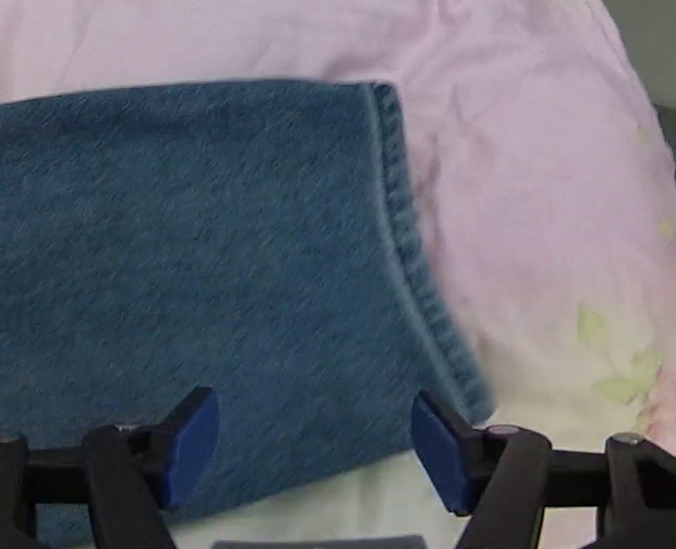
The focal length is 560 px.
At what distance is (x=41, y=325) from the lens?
0.209m

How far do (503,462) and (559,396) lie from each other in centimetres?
18.3

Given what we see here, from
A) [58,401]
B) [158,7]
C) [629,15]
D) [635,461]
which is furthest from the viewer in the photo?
[629,15]

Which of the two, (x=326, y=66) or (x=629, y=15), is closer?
(x=326, y=66)

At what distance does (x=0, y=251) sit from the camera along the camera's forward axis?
212 mm

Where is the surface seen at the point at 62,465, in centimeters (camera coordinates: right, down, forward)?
(-4.5, 3.2, 8.2)

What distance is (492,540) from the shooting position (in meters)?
0.064

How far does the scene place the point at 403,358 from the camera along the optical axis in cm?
23.7

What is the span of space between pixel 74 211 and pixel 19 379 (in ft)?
0.244

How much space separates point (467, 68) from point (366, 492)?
0.784 feet

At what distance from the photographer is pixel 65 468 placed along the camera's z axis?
0.082 meters

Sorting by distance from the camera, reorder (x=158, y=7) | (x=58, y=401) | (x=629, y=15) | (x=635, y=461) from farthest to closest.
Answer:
(x=629, y=15) → (x=158, y=7) → (x=58, y=401) → (x=635, y=461)

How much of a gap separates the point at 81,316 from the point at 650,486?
8.12 inches

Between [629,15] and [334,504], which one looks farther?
[629,15]

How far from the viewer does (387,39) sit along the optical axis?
31.6 cm

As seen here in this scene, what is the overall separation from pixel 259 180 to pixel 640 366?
20.6cm

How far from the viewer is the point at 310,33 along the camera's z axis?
12.16 inches

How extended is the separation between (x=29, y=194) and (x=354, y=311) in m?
0.151

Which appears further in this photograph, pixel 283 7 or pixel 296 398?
pixel 283 7

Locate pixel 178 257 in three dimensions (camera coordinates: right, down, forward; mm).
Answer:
(-66, -7, 230)

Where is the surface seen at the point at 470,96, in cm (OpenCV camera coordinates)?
(7.6, -10.1, 30.7)

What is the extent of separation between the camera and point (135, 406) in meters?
0.208

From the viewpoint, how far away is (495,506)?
0.072m
